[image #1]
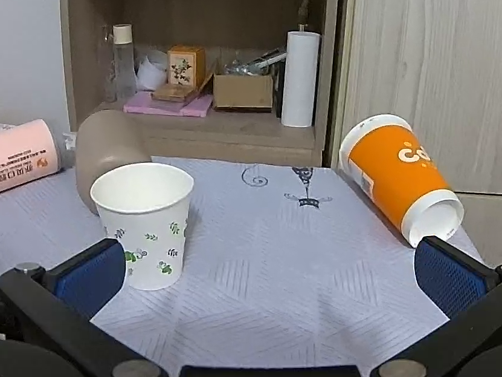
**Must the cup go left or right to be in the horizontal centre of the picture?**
right

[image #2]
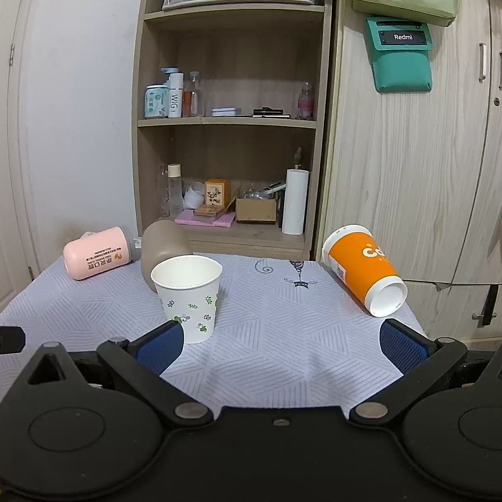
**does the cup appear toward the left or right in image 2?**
right

